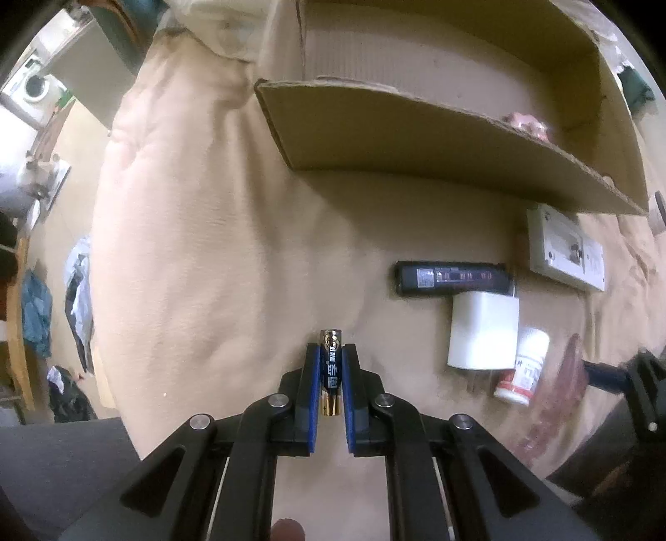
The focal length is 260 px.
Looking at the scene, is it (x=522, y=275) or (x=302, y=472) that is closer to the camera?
(x=302, y=472)

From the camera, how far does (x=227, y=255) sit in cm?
14.0

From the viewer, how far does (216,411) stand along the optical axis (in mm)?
127

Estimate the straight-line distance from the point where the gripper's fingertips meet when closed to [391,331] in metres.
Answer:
0.035

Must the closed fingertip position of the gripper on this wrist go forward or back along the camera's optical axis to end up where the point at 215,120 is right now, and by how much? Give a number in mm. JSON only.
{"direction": "forward", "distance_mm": 22}

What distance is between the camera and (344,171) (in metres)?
0.149

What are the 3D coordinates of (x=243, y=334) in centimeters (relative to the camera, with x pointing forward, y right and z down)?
(13.4, -4.8, 2.8)

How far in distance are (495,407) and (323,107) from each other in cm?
19.1

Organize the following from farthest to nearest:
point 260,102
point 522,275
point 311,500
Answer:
point 522,275 → point 311,500 → point 260,102

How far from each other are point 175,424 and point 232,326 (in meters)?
0.081

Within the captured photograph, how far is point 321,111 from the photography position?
0.072 metres

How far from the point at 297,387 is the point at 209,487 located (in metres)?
0.050

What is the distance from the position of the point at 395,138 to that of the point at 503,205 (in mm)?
116

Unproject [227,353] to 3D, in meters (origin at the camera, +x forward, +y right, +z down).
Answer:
(0.132, -0.058, 0.040)

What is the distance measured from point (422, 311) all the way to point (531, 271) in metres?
0.099

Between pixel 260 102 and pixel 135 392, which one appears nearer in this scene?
pixel 260 102

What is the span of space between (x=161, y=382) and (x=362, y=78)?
0.815ft

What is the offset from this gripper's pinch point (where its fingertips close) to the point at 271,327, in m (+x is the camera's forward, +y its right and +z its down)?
(0.005, -0.032, -0.011)

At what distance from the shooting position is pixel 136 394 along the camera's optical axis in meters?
0.126

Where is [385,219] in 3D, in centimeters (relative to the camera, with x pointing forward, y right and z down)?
(14.6, 3.2, -3.7)

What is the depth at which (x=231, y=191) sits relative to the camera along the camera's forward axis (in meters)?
0.144

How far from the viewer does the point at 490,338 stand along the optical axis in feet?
0.388

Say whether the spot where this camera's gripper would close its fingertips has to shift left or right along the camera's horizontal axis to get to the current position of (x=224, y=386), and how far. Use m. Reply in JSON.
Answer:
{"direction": "left", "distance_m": 0.060}

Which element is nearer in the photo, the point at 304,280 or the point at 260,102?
the point at 260,102

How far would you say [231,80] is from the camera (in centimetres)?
16.0

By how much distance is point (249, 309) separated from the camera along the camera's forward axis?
13.6 centimetres

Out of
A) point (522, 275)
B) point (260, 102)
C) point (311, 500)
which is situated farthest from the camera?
point (522, 275)
